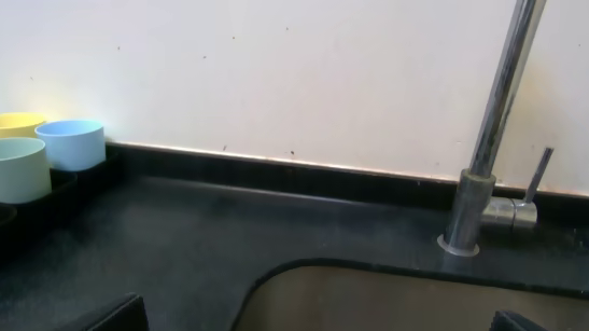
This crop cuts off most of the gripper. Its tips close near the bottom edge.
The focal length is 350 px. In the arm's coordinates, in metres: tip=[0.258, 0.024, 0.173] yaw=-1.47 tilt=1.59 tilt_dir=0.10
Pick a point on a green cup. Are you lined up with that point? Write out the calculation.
Green cup: pixel (11, 165)
Where the gripper would land if it went straight down: below the image
Offset right in the image ≈ -0.322 m
Offset up in the image ≈ 0.264 m
Image right, in the arm's axes = (cos(yaw), sin(yaw)) = (cos(-1.47), sin(-1.47)) = (0.101, -0.995)
Image up, in the arm's axes = (-sin(yaw), cos(yaw)) = (0.995, 0.101)
Move = offset right × image right + offset up × image up = -0.322 × (0.101, -0.995) + 0.264 × (0.995, 0.101) = (0.230, 0.347) m
Goal = tip + move = (0.258, 0.024) + (0.230, 0.347) = (0.488, 0.371) m
Distance to move = √(0.230² + 0.347²) = 0.416 m
Lined up (within 0.02 m)? 0.416 ≥ 0.02, so no
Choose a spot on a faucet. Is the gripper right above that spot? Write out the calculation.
Faucet: pixel (480, 209)
Where the gripper would land if it went straight down: below the image
Offset right in the image ≈ 0.176 m
Offset up in the image ≈ 0.266 m
Image right, in the arm's axes = (cos(yaw), sin(yaw)) = (cos(-1.47), sin(-1.47)) = (0.101, -0.995)
Image up, in the arm's axes = (-sin(yaw), cos(yaw)) = (0.995, 0.101)
Move = offset right × image right + offset up × image up = 0.176 × (0.101, -0.995) + 0.266 × (0.995, 0.101) = (0.282, -0.148) m
Goal = tip + move = (0.258, 0.024) + (0.282, -0.148) = (0.540, -0.124) m
Distance to move = √(0.282² + (-0.148)²) = 0.318 m
Lined up (within 0.02 m)? 0.318 ≥ 0.02, so no
